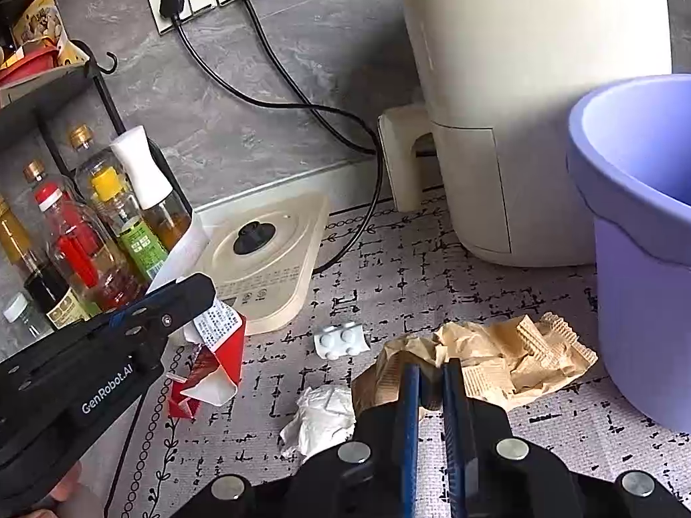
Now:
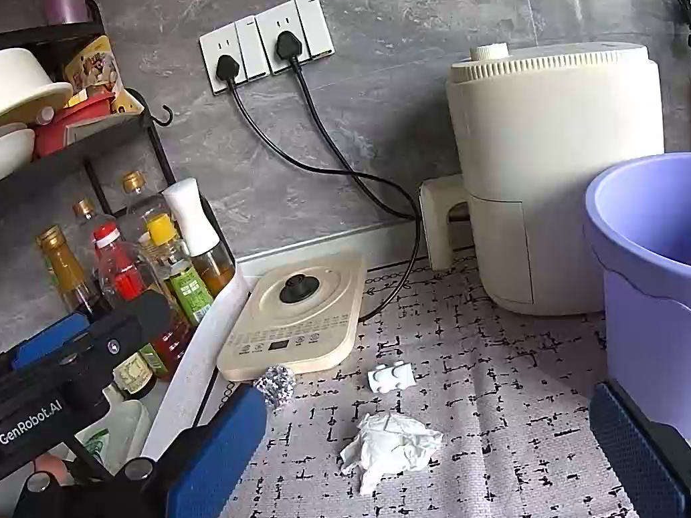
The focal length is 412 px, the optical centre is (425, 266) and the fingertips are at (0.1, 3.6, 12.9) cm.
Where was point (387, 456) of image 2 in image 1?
[328, 440]
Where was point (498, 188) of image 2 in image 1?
[464, 111]
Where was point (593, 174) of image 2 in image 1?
[580, 94]
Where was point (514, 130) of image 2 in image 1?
[480, 38]
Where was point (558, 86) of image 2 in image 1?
out of view
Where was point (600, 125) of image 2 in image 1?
[588, 35]
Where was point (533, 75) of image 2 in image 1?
out of view
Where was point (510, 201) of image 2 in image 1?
[478, 127]
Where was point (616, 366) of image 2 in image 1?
[608, 339]
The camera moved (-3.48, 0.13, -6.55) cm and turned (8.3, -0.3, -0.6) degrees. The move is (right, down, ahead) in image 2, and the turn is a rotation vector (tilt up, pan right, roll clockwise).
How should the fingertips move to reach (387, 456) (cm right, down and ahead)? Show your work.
In image 1: (328, 440)
Lens distortion: too large to triangulate
Depth ≈ 29.6 cm
Right of the camera ≈ -3.0 cm
Down from the camera ≈ 14.9 cm
From the fingertips = (right, down, depth) − fingertips = (-3.0, 14.9, 29.6) − (0.1, 3.6, 12.9) = (-3.1, 11.3, 16.7) cm
Between the fingers? no
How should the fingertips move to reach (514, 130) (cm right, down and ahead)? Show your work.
In image 1: (480, 38)
Lens distortion: large, but it mostly cancels out here
With the camera's turn undone = (480, 38) rotated by (-8.3, 0.3, 0.6) degrees = (480, 111)
Shift in x = 480 − 514 = -34 px
Pixels from centre = 480 − 425 = 55 px
Depth = (focal length × move right − pixels from centre × move ahead) ÷ shift = (412 × (-3.48) − 55 × (-6.55)) ÷ (-34) = (-1433.76 − (-360.25)) ÷ (-34) = -1073.51 ÷ (-34) = 31.6 cm
Right of the camera ≈ 7.2 cm
Down from the camera ≈ -11.0 cm
From the fingertips = (right, down, depth) − fingertips = (7.2, -11.0, 31.6) − (0.1, 3.6, 12.9) = (7.1, -14.6, 18.7) cm
Between the fingers? no
